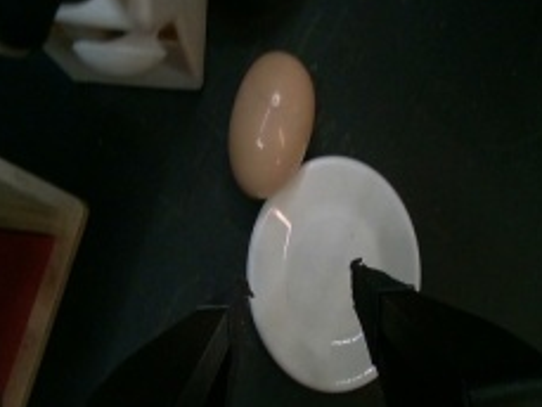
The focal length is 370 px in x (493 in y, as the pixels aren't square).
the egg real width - 43 millimeters
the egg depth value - 191 millimeters
